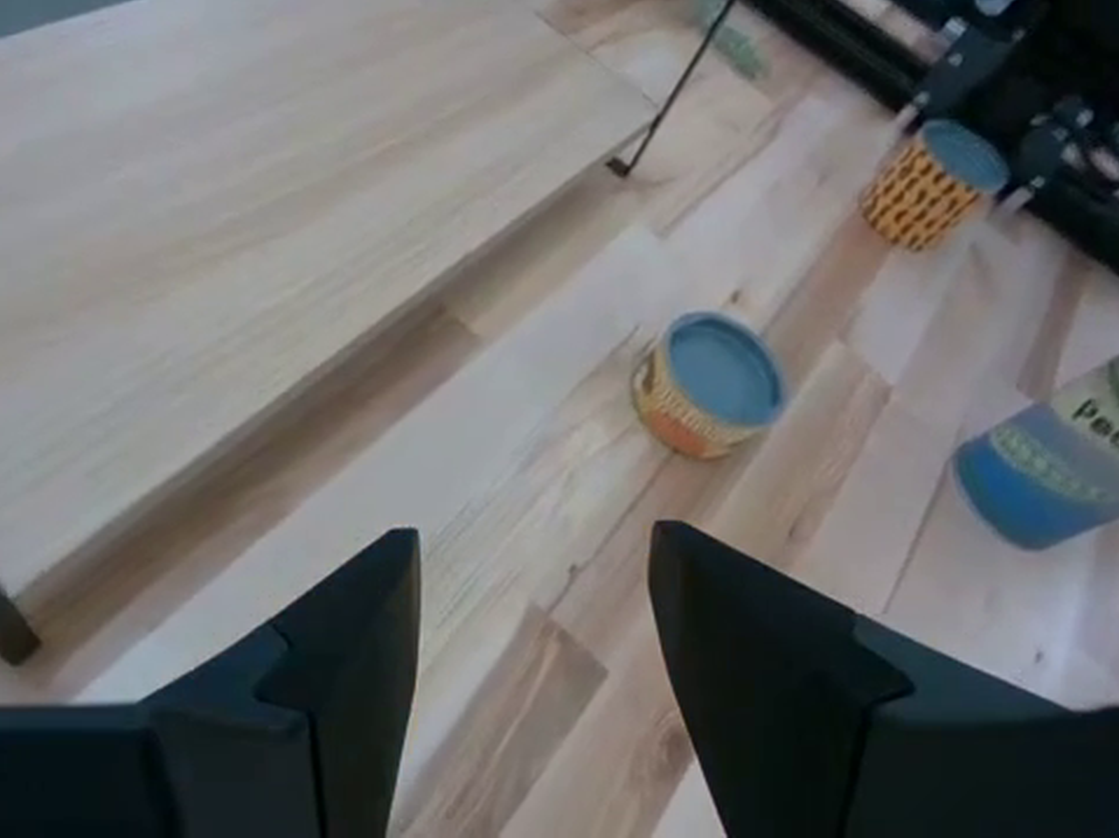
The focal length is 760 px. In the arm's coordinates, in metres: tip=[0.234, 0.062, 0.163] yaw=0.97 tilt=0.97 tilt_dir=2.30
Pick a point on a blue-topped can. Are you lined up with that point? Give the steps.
Blue-topped can: pixel (1092, 454)
Spot straight below the gripper: (324, 760)
Offset right in the image ≈ 0.336 m
Offset up in the image ≈ 0.137 m
Image right, in the arm's axes = (cos(yaw), sin(yaw)) = (cos(0.97), sin(0.97)) = (0.565, 0.825)
Image up, in the arm's axes = (-sin(yaw), cos(yaw)) = (-0.825, 0.565)
Move = offset right * image right + offset up * image up = 0.336 * (0.565, 0.825) + 0.137 * (-0.825, 0.565) = (0.077, 0.355) m
Target = tip + move = (0.234, 0.062) + (0.077, 0.355) = (0.311, 0.417) m
Length of the move = sqrt(0.077^2 + 0.355^2) = 0.363 m
Lined up (within 0.02 m)? 0.363 >= 0.02, so no
